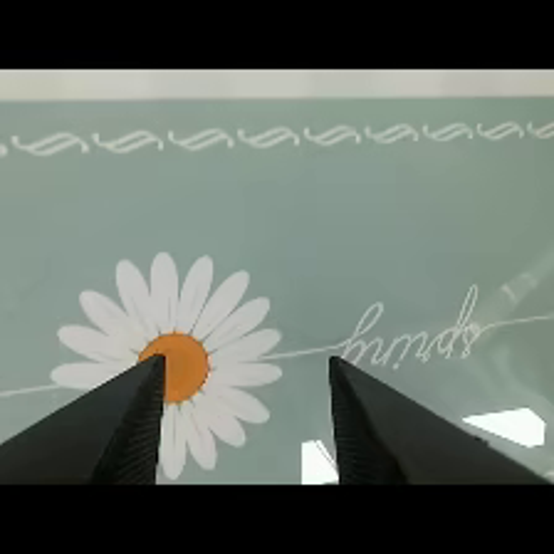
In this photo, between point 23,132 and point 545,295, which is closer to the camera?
point 23,132

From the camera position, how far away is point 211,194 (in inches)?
11.69

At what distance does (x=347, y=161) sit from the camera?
31.7 centimetres

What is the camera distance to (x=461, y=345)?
0.36 metres

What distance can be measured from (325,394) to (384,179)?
12.6 centimetres

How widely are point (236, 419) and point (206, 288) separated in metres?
0.08

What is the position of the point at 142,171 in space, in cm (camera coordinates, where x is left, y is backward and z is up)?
(5.5, -28.4, 5.5)

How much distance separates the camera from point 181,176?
29.1 centimetres

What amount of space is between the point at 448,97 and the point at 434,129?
0.063 ft

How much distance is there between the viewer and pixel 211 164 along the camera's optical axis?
29.4 cm

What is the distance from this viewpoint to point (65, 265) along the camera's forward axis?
0.28 meters

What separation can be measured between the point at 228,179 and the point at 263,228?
3.2 cm

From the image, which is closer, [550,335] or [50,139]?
[50,139]

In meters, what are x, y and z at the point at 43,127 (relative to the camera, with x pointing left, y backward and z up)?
(0.096, -0.266, 0.072)

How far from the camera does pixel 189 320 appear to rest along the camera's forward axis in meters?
0.31

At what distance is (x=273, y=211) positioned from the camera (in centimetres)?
30.9

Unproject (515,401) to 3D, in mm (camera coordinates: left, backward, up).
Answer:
(-168, -388, -75)

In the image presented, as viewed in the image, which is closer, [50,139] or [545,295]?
[50,139]

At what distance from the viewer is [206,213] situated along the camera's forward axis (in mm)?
298

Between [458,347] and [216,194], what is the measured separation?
180 millimetres

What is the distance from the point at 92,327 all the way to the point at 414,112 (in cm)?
20.5
